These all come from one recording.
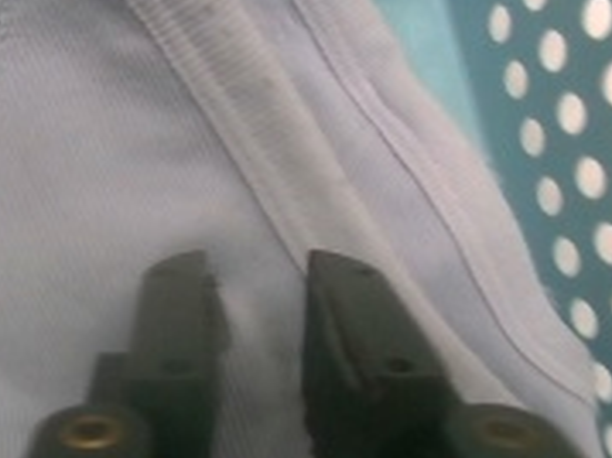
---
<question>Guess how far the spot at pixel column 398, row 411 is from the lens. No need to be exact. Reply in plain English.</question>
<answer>It's about 8cm away.</answer>
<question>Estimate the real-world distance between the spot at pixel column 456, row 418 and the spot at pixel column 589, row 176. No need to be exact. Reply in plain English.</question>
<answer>Estimated: 11cm.</answer>
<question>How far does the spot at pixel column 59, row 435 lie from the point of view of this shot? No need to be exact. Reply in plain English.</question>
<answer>It's about 7cm away.</answer>
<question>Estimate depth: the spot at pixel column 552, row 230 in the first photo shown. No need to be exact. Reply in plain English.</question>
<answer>Its depth is about 19cm.</answer>
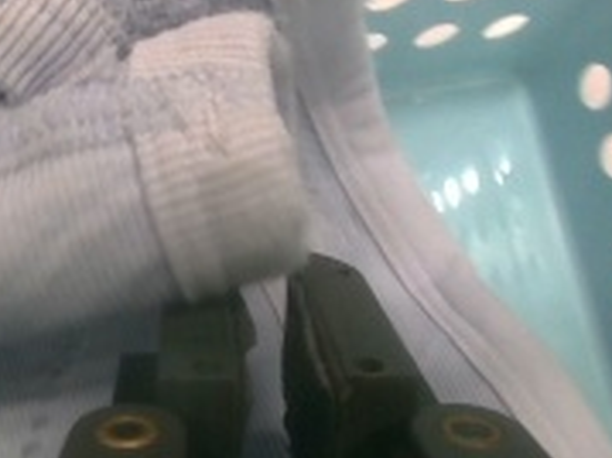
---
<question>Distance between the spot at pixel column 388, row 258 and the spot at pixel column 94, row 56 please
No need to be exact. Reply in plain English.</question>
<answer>Best guess: 6cm.</answer>
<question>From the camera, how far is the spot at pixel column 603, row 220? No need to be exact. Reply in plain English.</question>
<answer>Close to 16cm.</answer>
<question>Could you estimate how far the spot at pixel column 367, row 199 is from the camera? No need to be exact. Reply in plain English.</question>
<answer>Roughly 13cm from the viewpoint.</answer>
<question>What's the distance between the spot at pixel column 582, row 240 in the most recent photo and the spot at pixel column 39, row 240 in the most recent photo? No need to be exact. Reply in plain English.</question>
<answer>Close to 12cm.</answer>
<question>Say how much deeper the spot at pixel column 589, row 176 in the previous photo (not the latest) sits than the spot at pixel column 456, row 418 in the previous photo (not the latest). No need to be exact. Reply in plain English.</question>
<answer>10cm farther.</answer>
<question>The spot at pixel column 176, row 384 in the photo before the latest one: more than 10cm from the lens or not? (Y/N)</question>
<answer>N.</answer>
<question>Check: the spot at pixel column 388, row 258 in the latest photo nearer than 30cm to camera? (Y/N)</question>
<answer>Y.</answer>
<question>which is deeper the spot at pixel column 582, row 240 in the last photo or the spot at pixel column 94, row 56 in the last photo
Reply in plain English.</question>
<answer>I think the spot at pixel column 582, row 240 in the last photo.</answer>
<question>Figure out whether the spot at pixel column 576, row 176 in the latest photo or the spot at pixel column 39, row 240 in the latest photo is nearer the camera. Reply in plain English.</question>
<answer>The spot at pixel column 39, row 240 in the latest photo is closer.</answer>
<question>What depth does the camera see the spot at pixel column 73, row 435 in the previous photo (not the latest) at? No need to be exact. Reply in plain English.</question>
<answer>The camera is 7cm from the spot at pixel column 73, row 435 in the previous photo (not the latest).</answer>
